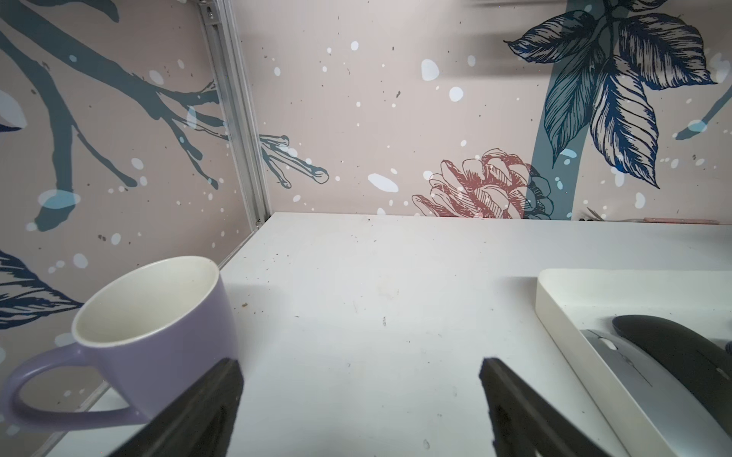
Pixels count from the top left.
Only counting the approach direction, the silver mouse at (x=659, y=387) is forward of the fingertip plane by 5.2cm.
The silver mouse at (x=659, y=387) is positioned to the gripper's right.
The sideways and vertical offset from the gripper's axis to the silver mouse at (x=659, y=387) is 21.5cm to the right and 9.5cm down.
